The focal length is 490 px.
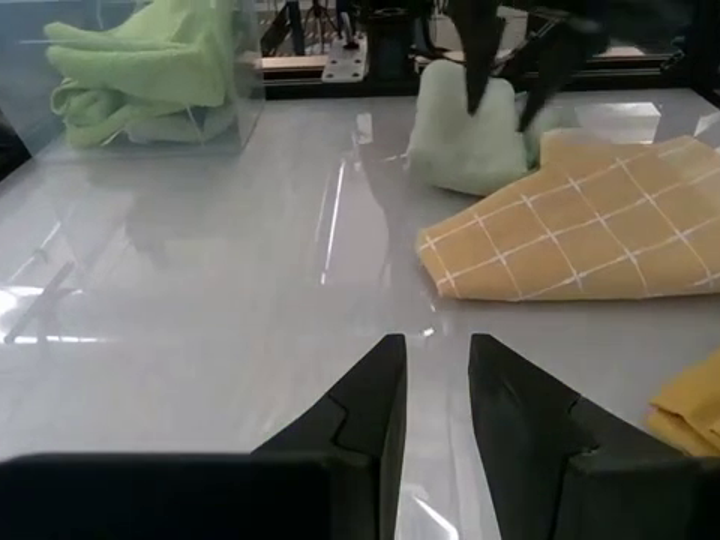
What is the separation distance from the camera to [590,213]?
11.71 inches

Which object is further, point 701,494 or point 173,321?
point 173,321

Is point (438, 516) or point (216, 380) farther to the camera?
point (216, 380)

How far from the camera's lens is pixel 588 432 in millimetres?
61

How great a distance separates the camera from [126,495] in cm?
3.5

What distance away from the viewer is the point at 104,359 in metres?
0.290

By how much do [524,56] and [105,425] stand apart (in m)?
0.519

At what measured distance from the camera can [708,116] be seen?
19.01 inches

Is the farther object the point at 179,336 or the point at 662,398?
the point at 179,336

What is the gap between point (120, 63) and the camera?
444 millimetres

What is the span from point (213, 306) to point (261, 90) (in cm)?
34.9

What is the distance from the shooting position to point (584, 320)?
0.279 metres

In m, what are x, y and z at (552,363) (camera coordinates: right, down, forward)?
(0.105, 0.051, 0.257)

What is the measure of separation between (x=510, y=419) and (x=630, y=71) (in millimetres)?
615

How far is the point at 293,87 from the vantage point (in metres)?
0.595

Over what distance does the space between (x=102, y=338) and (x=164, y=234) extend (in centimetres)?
10.8

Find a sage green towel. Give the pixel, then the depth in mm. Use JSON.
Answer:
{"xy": [468, 132], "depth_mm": 389}

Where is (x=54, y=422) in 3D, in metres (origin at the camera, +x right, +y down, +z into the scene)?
(-0.156, 0.078, 0.259)
